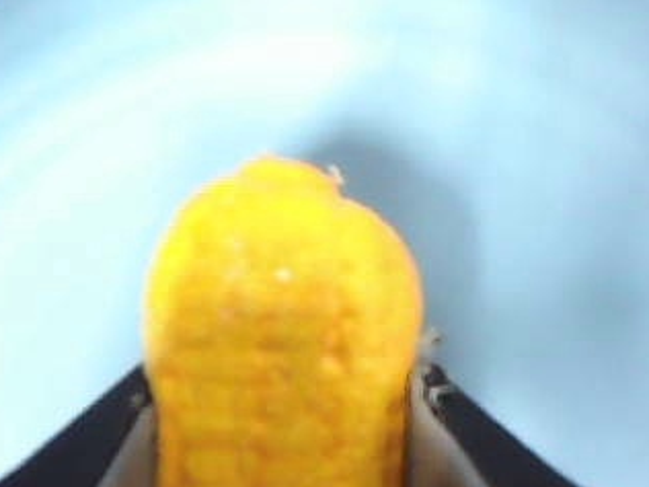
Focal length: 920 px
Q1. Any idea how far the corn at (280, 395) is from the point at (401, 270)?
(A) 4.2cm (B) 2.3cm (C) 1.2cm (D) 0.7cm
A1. (B)

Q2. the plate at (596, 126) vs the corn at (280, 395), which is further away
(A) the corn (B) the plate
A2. (B)

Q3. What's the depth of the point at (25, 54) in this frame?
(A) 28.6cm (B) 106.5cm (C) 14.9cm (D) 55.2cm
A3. (C)

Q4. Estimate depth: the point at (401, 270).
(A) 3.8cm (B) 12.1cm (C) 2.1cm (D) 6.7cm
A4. (B)

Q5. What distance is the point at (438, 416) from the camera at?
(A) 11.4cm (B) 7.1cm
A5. (A)

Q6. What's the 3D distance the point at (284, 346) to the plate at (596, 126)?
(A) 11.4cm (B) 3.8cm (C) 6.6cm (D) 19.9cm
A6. (C)

